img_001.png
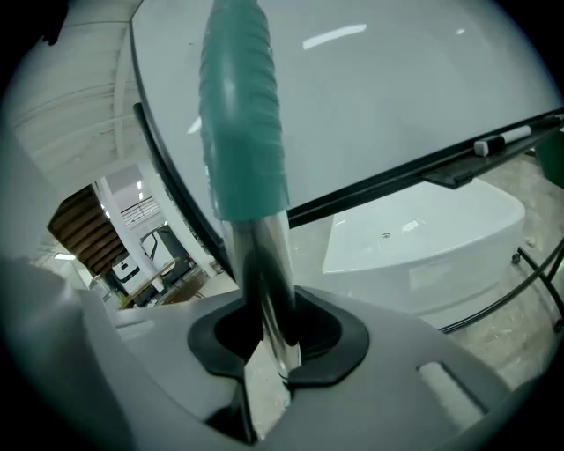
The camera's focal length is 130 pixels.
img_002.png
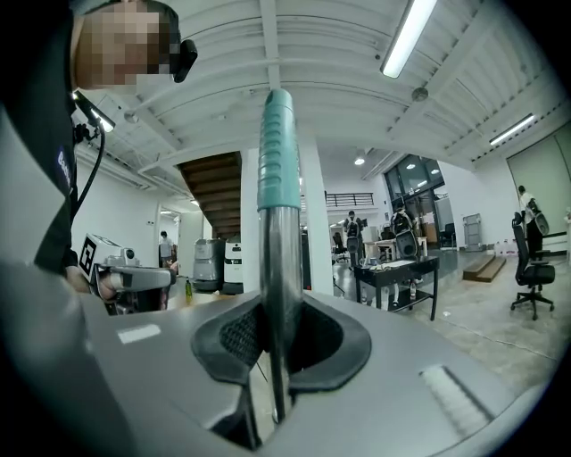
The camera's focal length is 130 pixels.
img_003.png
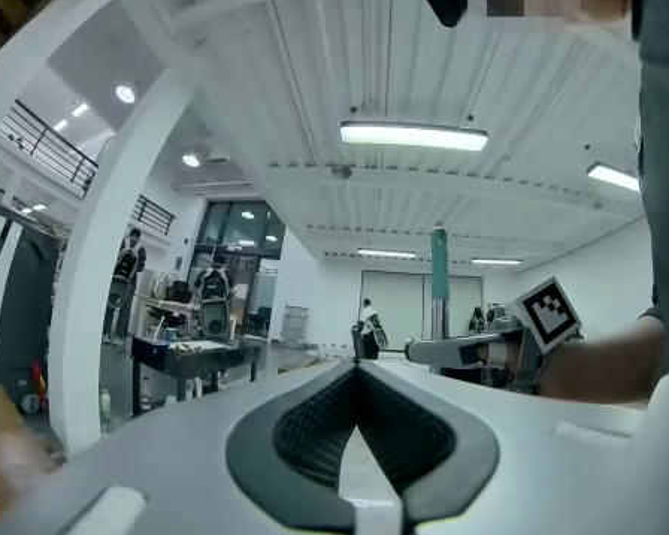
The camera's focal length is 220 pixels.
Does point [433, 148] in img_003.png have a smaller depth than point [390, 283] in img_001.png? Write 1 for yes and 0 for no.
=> 0
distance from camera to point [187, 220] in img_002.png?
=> 358.2 centimeters
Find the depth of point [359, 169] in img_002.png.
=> 686.6 centimeters
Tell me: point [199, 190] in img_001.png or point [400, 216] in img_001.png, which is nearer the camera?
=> point [199, 190] in img_001.png
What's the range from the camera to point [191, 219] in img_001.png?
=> 18.1 centimeters
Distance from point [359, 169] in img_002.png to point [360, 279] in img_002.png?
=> 742.7 centimeters
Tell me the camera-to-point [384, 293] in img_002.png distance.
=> 112.9 centimeters
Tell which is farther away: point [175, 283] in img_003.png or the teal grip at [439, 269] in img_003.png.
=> point [175, 283] in img_003.png
